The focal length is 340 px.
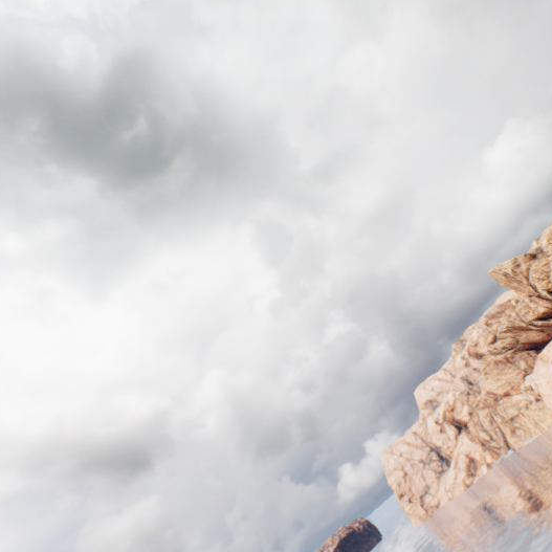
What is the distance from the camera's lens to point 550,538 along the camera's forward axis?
59113 millimetres

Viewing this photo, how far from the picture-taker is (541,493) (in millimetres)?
77919

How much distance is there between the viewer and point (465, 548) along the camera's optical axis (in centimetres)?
8409

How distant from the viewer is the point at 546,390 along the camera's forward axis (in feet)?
149

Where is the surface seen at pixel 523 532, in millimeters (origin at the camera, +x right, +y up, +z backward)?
(45588, -47420, -68475)

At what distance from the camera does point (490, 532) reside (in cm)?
8067

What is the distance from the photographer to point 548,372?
149ft

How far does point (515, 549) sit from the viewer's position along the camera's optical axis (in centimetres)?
6497

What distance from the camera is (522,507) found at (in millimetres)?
79499

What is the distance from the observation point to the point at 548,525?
63.5 meters

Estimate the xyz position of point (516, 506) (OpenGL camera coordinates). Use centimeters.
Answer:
(5374, -5144, -8240)
